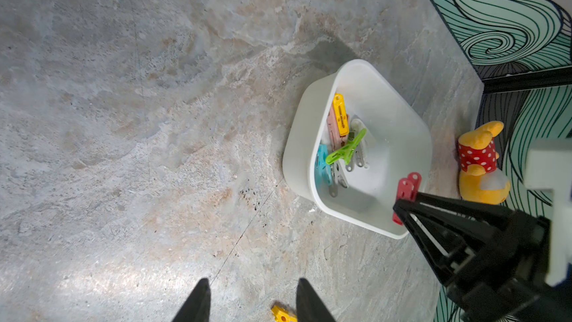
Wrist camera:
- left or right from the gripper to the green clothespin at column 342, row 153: right
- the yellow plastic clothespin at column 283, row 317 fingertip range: 9.9 in
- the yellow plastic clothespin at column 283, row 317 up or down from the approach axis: down
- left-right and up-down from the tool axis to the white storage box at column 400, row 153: right by 9.9 in / down by 2.9 in
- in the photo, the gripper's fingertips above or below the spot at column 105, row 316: above
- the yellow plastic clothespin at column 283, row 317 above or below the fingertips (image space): below
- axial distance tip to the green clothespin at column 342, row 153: 8.6 in
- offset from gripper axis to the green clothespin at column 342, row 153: right by 4.9 in / down by 1.8 in
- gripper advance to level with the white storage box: 11.1 in
